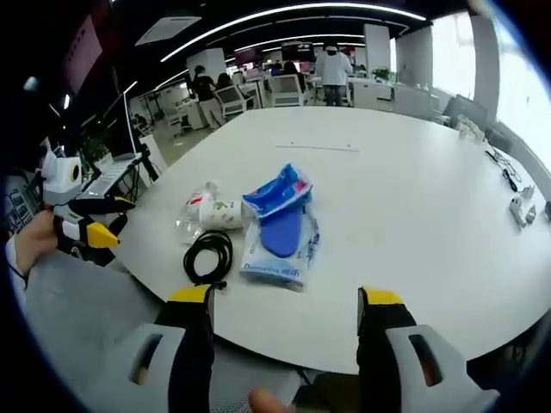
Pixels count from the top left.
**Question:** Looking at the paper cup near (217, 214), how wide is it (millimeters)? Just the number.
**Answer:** 55

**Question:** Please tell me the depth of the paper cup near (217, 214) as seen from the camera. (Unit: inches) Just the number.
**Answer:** 12.9

